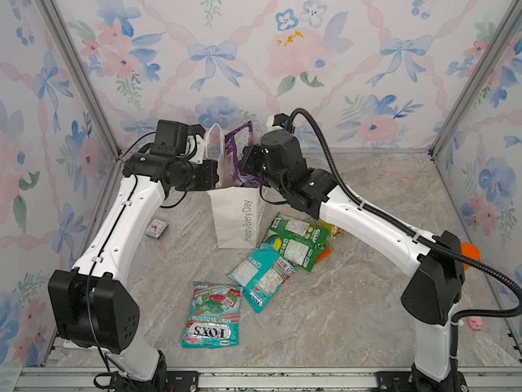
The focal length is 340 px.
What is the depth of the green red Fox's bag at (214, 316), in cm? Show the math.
True span ≈ 13.4 cm
Edge pixels: (188, 314), (241, 318)
Span in the image = √((241 - 188)² + (318 - 314)²) = 53 px
Distance from the camera = focal length × true span / span in the image = 340 × 13.4 / 53 = 86.0 cm
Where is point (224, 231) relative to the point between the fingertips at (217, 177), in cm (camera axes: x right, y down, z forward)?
1.2, 14.2, 7.2
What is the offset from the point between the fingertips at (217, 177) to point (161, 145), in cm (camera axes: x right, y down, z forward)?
-8.1, -5.6, -20.3
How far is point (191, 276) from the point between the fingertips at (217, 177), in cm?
30.0
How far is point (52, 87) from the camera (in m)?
0.90
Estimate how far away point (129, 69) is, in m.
1.02
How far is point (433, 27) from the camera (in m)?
0.93
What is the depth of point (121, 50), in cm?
97.2
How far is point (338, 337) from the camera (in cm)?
83.2
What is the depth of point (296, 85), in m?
1.07
